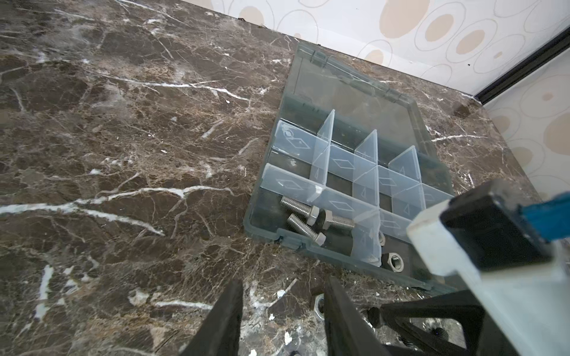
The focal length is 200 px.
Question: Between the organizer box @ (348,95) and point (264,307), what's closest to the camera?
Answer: point (264,307)

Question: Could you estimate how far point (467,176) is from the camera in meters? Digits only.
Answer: 0.430

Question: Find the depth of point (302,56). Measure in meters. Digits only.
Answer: 0.426

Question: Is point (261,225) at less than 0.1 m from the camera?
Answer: No.

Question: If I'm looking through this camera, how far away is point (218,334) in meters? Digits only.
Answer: 0.063

